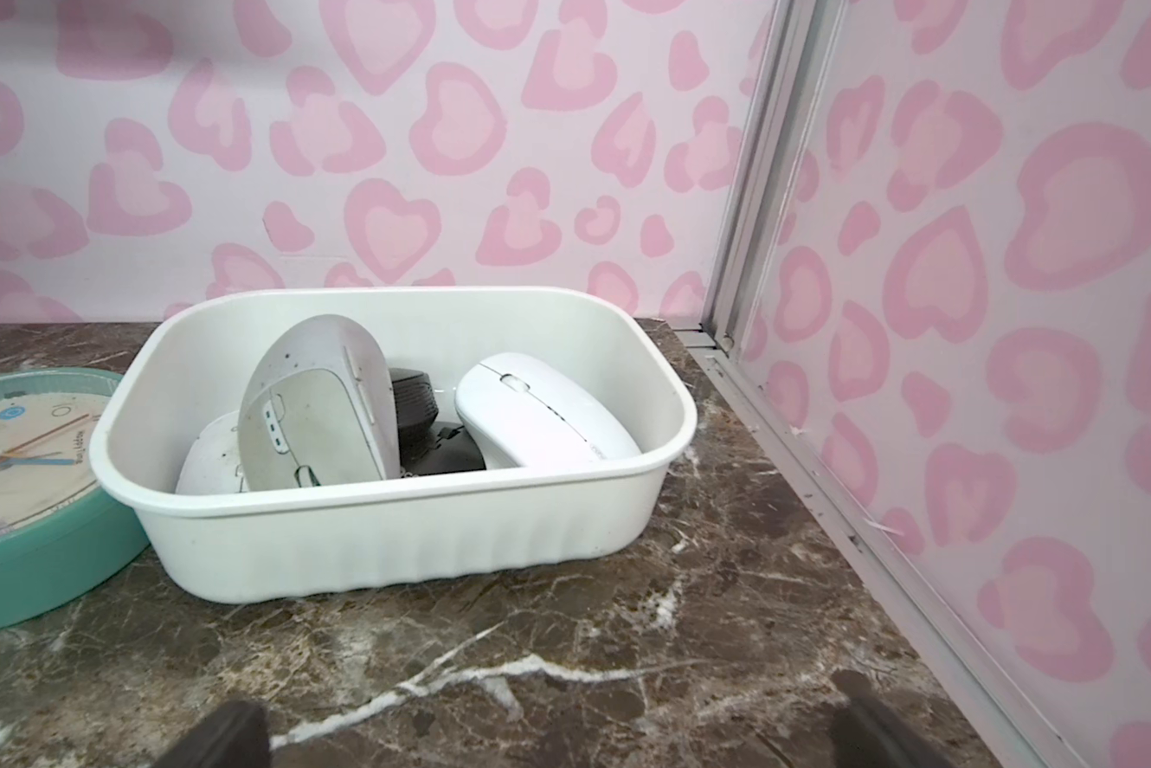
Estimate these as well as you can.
Input: Based on this photo, what's the distance between the white storage box at (335, 538) and the white mouse at (531, 415)? Measure in cm.
Output: 10.1
Input: Give an estimate of the overall length of the white storage box. Measure in cm.
Output: 24.0
Input: Looking at this photo, is the white mouse at (531, 415) or the white storage box farther from where the picture was taken?
Output: white mouse
